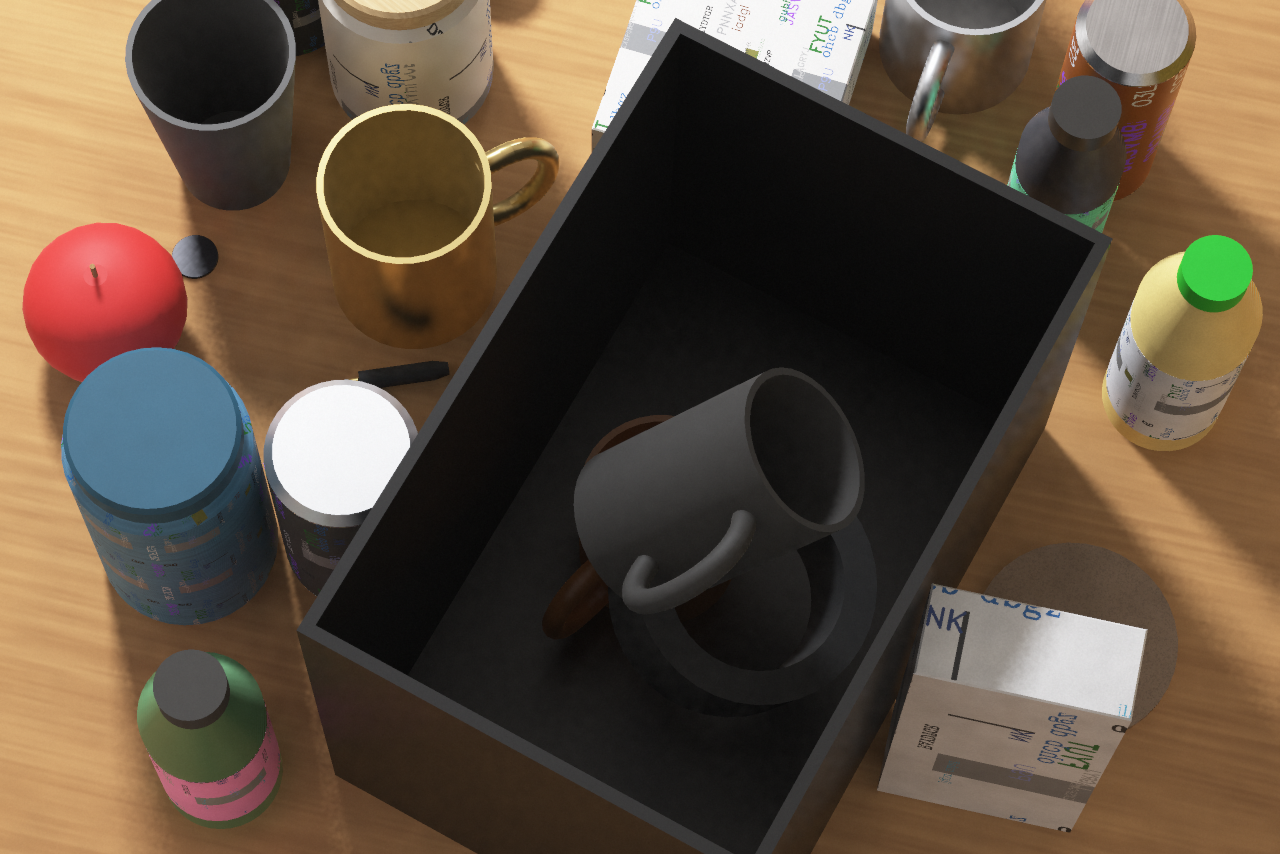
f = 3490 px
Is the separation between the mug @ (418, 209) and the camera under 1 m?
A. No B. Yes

A

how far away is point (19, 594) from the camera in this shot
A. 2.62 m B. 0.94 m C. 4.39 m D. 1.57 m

D

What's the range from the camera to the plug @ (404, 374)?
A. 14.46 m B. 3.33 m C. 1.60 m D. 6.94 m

C

